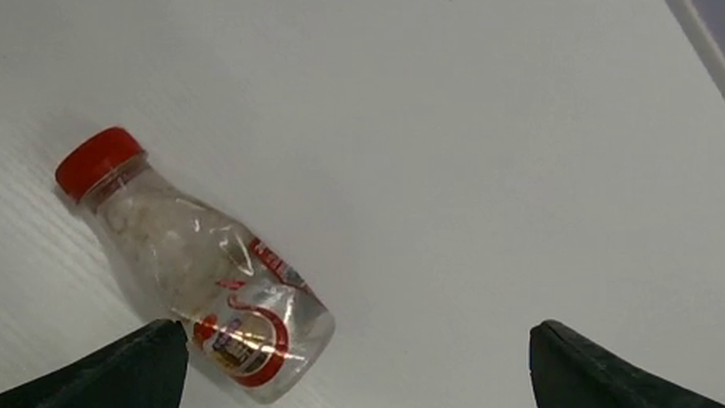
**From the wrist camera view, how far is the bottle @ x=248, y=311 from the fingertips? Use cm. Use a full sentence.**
The bottle is located 15.3 centimeters from the end effector's fingertips.

